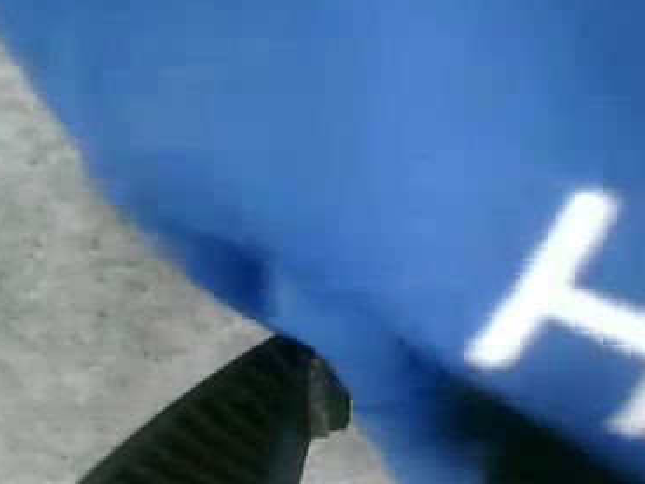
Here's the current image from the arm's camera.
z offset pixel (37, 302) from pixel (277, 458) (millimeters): 29
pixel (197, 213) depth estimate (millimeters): 117
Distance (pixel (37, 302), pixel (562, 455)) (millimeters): 84
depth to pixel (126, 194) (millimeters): 118
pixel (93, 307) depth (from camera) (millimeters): 130
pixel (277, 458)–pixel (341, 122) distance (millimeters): 44
